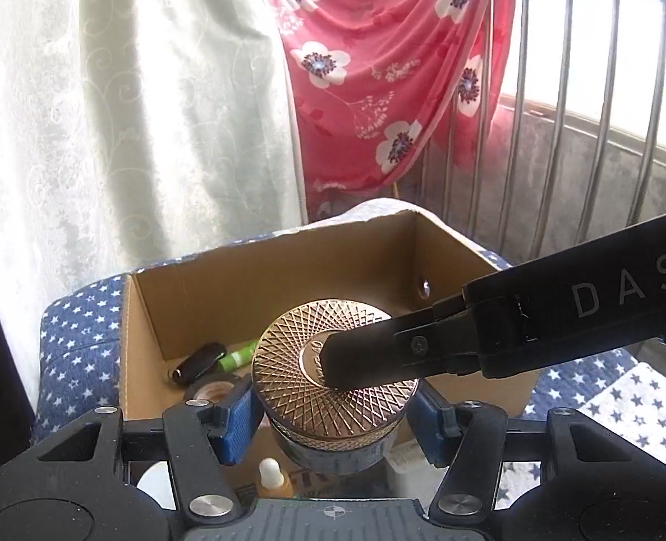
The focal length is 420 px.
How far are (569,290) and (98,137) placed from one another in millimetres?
956

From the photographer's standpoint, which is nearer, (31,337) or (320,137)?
(31,337)

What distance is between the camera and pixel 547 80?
3.214ft

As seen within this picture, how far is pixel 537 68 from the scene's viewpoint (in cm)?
99.5

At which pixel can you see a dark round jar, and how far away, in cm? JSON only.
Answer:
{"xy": [335, 393], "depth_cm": 11.9}

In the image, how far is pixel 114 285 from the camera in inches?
21.02

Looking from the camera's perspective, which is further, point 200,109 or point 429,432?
point 200,109

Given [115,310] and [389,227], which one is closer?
[389,227]

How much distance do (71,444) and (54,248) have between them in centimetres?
58.3

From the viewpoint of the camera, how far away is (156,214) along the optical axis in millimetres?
966

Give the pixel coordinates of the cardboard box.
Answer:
[150,331]

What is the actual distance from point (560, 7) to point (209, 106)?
38.79 inches

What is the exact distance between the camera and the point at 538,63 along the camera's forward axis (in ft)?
3.227

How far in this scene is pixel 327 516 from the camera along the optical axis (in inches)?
2.36

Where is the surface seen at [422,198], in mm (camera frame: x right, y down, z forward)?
(350, -286, 1617)

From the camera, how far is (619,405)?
0.321 m

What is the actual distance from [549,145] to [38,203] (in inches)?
47.88

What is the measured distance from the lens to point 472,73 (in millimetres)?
1219

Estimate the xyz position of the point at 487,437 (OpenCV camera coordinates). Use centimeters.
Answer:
(3.3, 3.5, 8.1)
